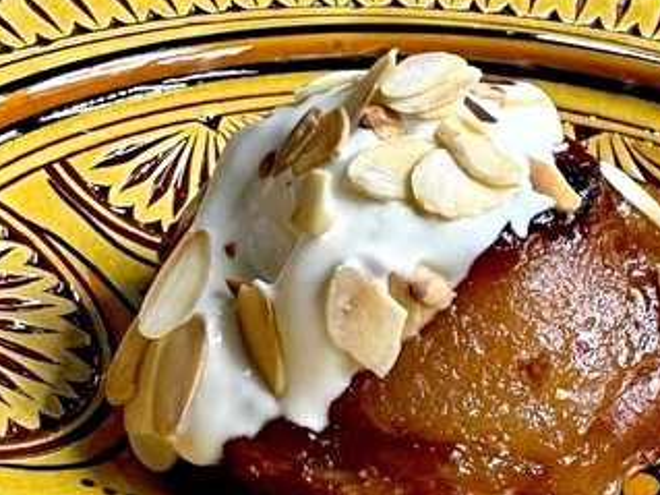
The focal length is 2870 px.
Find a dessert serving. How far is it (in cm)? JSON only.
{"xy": [423, 319], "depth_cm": 37.4}
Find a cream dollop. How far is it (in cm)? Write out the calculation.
Position in the image: (317, 257)
Endpoints: (168, 440), (528, 83)
Apparent size = √((528 - 168)² + (440 - 83)²) = 507 px
Actual size ≈ 6.7 cm
Depth = focal length · actual size / apparent size = 2870 · 6.7 / 507 = 37.9 cm
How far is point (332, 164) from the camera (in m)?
0.384
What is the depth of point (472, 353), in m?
0.376
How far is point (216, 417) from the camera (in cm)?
37.7
